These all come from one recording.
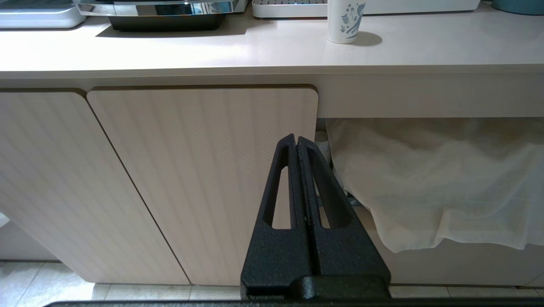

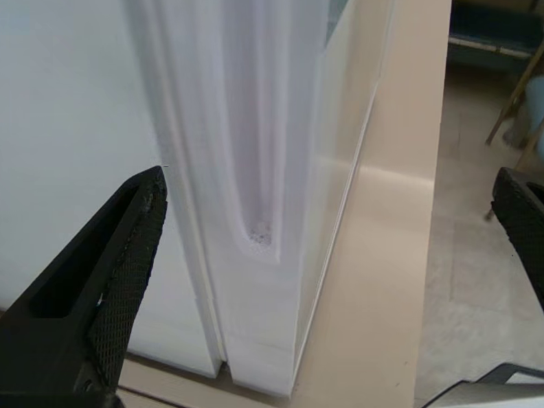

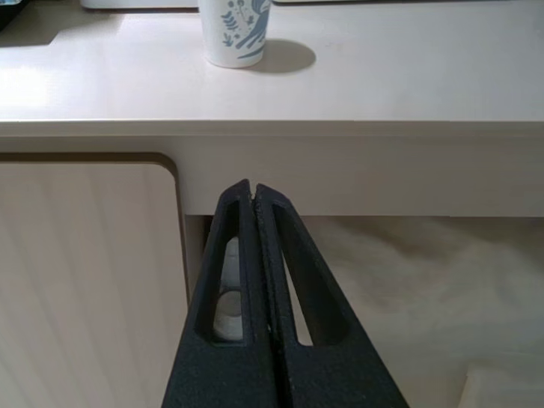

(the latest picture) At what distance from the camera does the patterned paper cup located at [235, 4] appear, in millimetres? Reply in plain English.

The camera is 390 mm from the patterned paper cup located at [235, 4].

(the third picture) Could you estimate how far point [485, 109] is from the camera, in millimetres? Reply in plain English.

The depth is 398 mm.

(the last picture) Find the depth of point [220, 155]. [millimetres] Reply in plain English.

Close to 392 mm.

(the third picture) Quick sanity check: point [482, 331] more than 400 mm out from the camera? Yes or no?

yes

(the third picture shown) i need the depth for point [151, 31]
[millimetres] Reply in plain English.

Depth: 490 mm.

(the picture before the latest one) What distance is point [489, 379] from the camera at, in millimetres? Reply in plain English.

That's 1015 mm.

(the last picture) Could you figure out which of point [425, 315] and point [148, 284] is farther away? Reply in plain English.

My answer is point [425, 315].

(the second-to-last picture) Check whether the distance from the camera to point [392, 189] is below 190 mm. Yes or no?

no

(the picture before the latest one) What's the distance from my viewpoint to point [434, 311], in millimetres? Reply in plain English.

It's roughly 1251 mm from the lens.

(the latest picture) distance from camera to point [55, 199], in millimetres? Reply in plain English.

The camera is 400 mm from point [55, 199].

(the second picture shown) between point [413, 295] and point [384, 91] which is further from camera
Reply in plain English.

I'd go with point [384, 91].

